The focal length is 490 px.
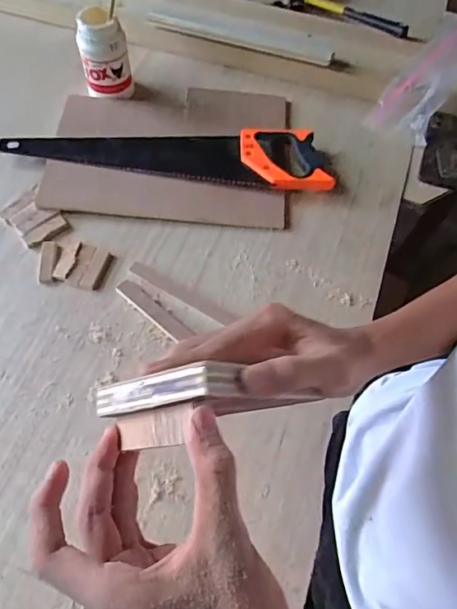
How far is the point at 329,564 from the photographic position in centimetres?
49.2

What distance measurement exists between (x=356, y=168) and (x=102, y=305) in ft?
1.544

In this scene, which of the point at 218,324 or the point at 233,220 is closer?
the point at 218,324

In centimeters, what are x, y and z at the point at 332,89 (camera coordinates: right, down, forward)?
(18.3, -37.8, 89.5)

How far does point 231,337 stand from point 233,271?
43.5 centimetres

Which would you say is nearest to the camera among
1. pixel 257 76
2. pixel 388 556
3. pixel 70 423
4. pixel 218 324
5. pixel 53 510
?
pixel 53 510

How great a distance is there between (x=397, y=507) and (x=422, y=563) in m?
0.048

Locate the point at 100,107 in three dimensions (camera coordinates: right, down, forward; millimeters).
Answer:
(-216, -332, 861)

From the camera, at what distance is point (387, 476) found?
425 mm

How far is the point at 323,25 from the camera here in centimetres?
96.6

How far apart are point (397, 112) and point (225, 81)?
12.23 inches

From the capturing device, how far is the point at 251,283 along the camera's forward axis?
71.7 cm

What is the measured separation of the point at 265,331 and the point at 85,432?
0.376 m

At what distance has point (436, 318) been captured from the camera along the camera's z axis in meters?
0.363

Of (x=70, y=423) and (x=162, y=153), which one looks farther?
(x=162, y=153)

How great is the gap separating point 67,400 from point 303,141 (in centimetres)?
54.1

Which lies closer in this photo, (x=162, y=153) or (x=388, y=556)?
(x=388, y=556)

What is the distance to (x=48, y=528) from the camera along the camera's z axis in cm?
23.3

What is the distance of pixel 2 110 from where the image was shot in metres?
0.871

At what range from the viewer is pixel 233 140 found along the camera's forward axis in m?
0.834

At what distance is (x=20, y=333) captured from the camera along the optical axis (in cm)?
66.8

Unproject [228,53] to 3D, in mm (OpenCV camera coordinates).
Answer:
(0, -456, 933)

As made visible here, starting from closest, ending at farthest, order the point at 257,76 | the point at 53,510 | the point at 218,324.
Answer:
the point at 53,510 < the point at 218,324 < the point at 257,76
